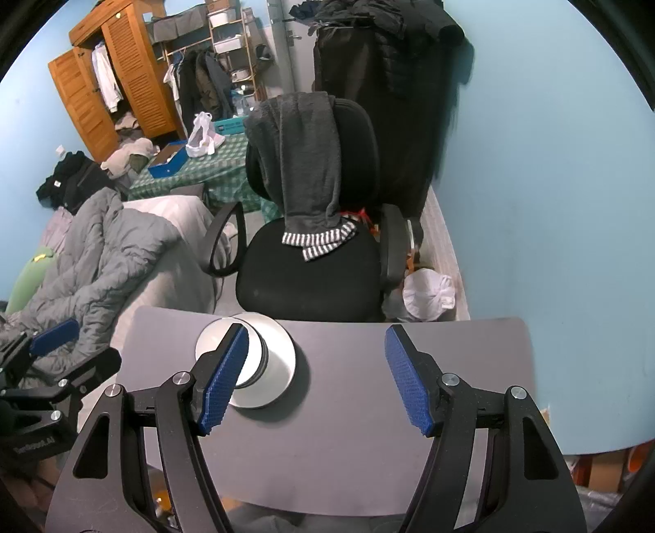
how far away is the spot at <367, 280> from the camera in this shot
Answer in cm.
roughly 76.9 cm

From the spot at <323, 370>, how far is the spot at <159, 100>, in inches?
roughly 91.7 in

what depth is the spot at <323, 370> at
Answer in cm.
roughly 43.1 cm

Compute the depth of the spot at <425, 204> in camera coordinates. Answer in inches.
roughly 46.0 in

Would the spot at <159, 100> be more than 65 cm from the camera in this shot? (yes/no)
yes

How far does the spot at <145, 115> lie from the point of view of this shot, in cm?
roughly 157.9 cm

